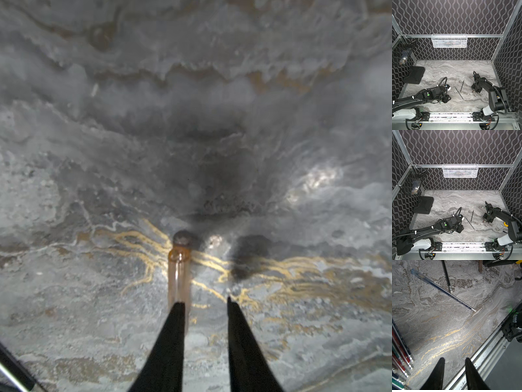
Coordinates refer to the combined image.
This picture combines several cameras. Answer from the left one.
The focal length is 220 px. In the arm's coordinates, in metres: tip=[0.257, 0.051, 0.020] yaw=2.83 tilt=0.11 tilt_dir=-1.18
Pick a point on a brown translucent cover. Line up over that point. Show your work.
Brown translucent cover: at (179, 271)
Where the gripper would land: (212, 290)
Gap right in the image ≈ -0.016 m
Gap up in the image ≈ 0.012 m
Image right, in the arm's axes = (cos(yaw), sin(yaw)) = (cos(2.83), sin(2.83)) = (-0.952, 0.307)
Image up, in the arm's axes = (-sin(yaw), cos(yaw)) = (-0.307, -0.952)
Move = gap right * image right + gap up * image up = -0.016 * (-0.952, 0.307) + 0.012 * (-0.307, -0.952) = (0.012, -0.016) m
Goal = tip + move = (0.257, 0.051) + (0.012, -0.016) = (0.269, 0.035) m
Length of the move = sqrt(0.012^2 + (-0.016)^2) = 0.02000 m
Lined up before moving (within 0.02 m)? 0.02000 >= 0.02, so no
